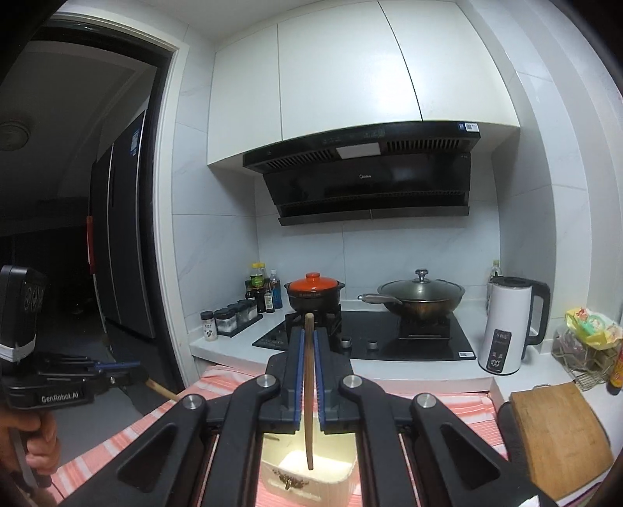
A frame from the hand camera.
| the spot at <499, 303> distance from lens | 44.9cm. |
| the spot at <441, 237> camera distance | 96.7cm. |
| the spot at <384, 98> z-depth | 62.5cm. |
